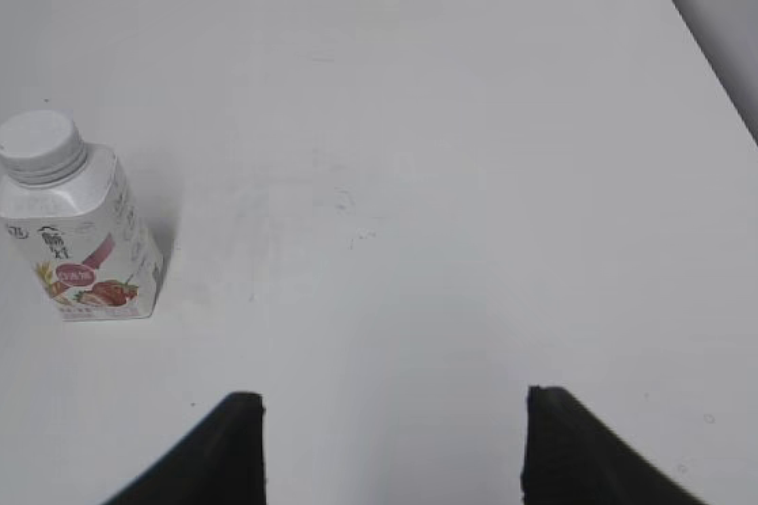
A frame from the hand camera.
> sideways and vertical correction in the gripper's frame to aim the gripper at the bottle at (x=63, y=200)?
6.6 inches left and 0.9 inches down.
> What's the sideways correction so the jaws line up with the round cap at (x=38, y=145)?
6.8 inches left.
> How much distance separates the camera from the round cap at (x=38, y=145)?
Approximately 13.1 inches.
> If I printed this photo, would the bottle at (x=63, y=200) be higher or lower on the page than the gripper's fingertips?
Higher.
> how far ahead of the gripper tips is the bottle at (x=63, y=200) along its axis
Approximately 9.5 inches.
